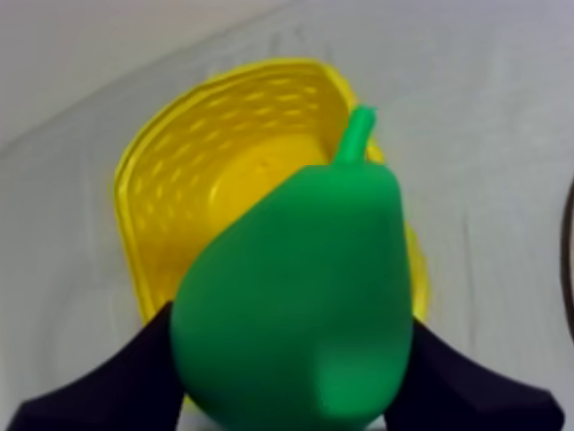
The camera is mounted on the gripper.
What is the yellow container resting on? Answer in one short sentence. It is resting on a light grey surface.
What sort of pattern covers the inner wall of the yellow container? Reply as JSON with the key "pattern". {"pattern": "rows of small holes"}
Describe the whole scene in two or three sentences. A green, pear-shaped object with a stem is held between dark gripper fingers close to the camera. Behind it, a yellow basket sits on a light grey surface. Part of a dark, curved edge shows at the right side of the view.
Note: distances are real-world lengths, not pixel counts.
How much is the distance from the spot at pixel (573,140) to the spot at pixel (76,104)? 56.0 cm.
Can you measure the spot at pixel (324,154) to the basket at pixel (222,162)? 9.3 cm.
